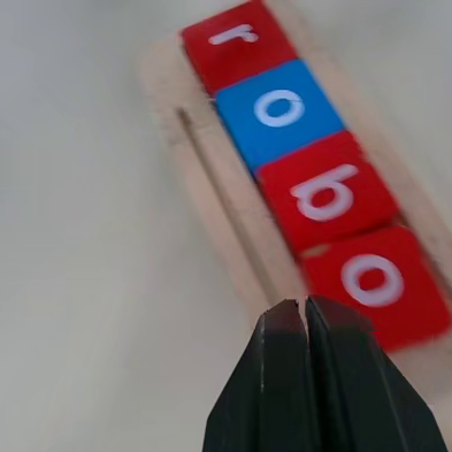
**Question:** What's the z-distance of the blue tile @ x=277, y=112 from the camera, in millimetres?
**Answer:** Somewhere near 140 mm.

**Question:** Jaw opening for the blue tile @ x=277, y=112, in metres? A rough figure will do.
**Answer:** I'd put it at 0.03 m.

